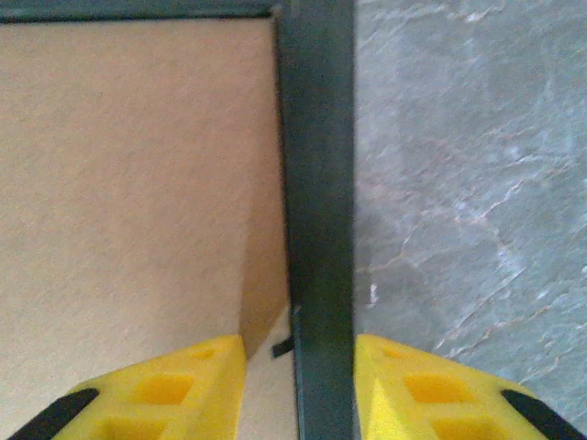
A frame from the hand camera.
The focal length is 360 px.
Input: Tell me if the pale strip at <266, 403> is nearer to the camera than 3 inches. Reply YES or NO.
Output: NO
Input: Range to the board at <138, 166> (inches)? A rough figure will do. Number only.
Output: 3
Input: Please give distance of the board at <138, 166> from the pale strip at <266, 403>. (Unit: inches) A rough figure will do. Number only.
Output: 3
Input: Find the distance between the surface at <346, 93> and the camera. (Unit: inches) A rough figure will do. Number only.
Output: 3
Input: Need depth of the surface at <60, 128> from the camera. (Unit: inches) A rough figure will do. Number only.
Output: 3
